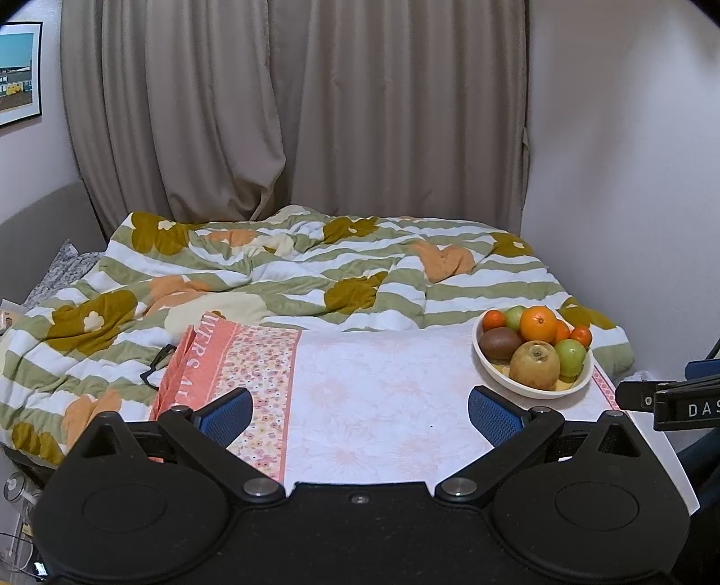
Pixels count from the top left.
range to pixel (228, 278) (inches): 39.1
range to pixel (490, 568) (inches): 1.5
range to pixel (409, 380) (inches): 17.6
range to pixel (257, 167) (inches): 49.1
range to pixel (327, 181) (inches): 57.3
